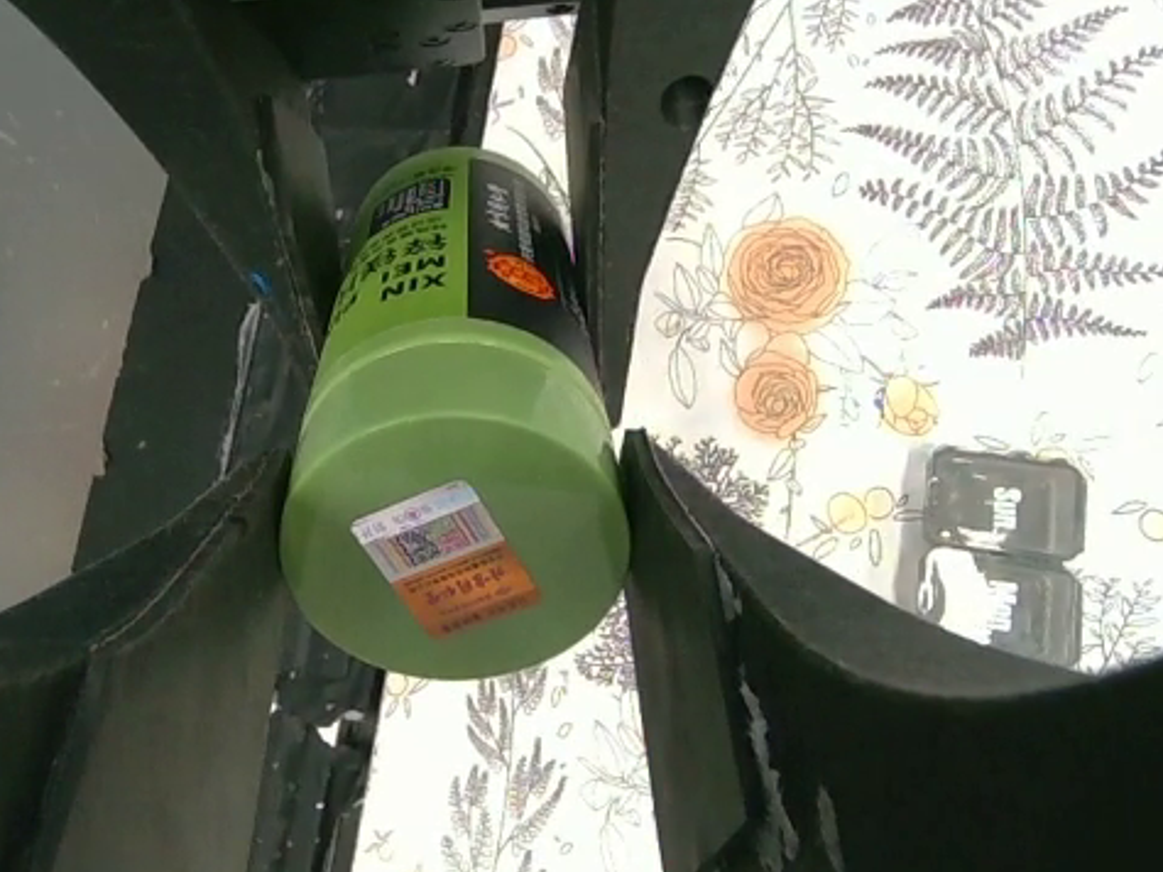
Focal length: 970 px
Q: How wide is the green pill bottle near (454, 515), so I know how far to open the claw?
A: Approximately 4.5 centimetres.
Q: From where this photo was taken, how far away is the green pill bottle near (454, 515)?
A: Approximately 13.0 centimetres.
